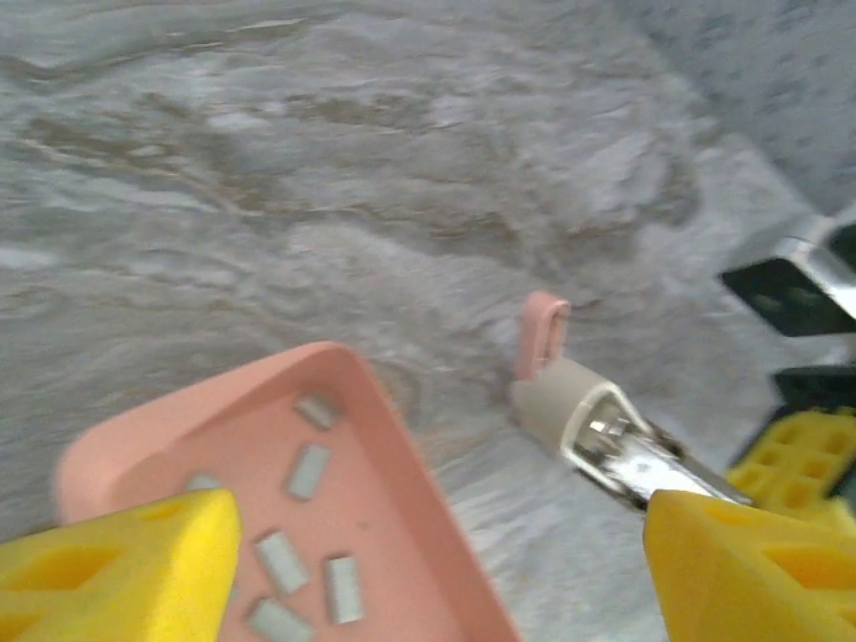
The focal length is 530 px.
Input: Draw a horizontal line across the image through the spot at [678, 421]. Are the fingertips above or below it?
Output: In the image, the fingertips are below the spot at [678, 421].
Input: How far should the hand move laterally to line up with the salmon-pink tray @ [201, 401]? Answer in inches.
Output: Lining my fingers up with the salmon-pink tray @ [201, 401] takes a sideways move of 4 in left.
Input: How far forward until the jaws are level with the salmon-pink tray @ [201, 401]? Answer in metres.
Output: Only counting the approach direction, the salmon-pink tray @ [201, 401] is forward of the fingertip plane by 0.12 m.
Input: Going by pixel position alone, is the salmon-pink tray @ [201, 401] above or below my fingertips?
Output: In the 2D image, the salmon-pink tray @ [201, 401] is above the fingertips.
